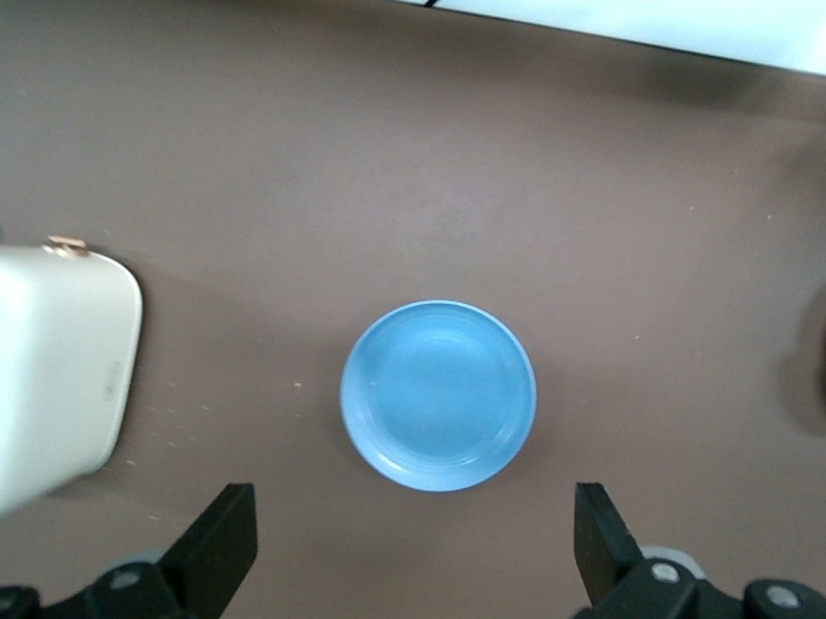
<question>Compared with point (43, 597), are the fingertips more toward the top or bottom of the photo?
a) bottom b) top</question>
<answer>b</answer>
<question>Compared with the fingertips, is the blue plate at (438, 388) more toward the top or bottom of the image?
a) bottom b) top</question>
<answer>b</answer>
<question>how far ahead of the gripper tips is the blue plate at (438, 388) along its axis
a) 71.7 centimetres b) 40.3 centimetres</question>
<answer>b</answer>
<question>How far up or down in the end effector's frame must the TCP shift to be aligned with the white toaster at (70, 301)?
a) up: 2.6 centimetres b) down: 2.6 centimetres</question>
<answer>a</answer>
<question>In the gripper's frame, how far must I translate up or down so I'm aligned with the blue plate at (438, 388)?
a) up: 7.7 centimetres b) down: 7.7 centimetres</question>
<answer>b</answer>
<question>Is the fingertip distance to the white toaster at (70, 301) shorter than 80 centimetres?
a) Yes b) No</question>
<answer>a</answer>
